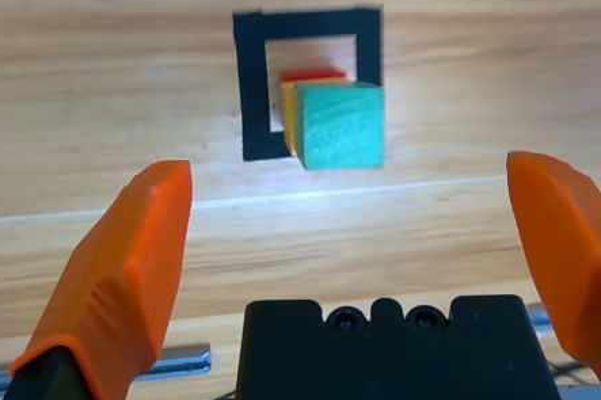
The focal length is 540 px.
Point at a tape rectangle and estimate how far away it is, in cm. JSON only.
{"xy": [257, 87], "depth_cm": 37.1}
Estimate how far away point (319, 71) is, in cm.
37.5
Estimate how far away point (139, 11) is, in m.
0.349
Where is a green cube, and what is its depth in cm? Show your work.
Pixel: (339, 125)
Endpoints: (297, 126), (383, 126)
Size in pixels = 383 - 297 = 86 px
Physical size: about 4.2 cm
Depth = focal length * physical size / size in pixels = 540 * 4.2 / 86 = 26.4 cm
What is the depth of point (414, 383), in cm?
6.8
